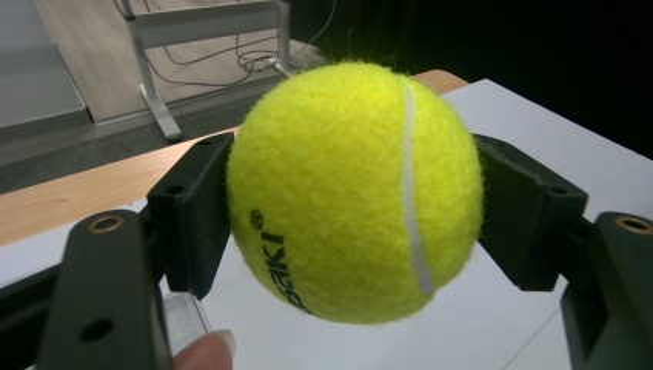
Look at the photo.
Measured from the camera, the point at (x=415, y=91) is 79 millimeters away.
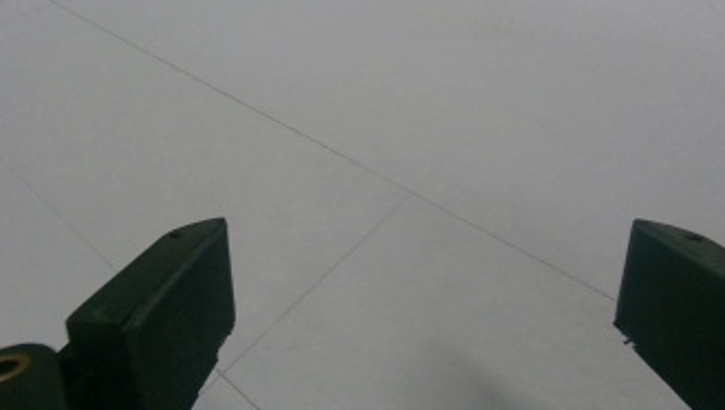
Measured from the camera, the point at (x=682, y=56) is 236 millimeters away.
